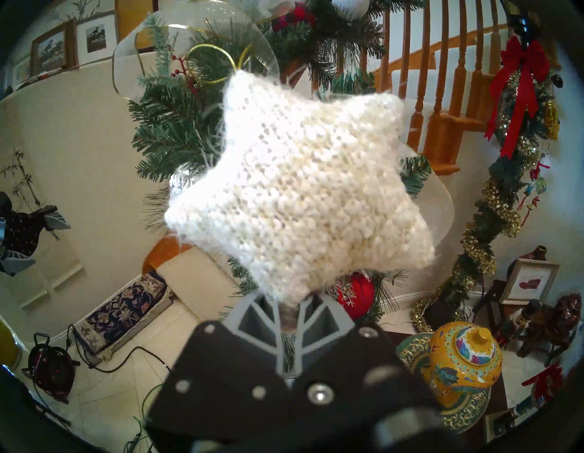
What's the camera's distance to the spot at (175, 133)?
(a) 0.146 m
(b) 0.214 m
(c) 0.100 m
(b)
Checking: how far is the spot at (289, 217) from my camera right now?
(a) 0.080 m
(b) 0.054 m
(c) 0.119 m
(a)
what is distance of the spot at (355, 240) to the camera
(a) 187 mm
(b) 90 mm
(b)
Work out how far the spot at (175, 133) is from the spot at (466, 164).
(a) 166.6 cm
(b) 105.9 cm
(b)
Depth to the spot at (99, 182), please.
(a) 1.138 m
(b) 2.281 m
(a)
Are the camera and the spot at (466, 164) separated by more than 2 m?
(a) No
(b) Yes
(a)
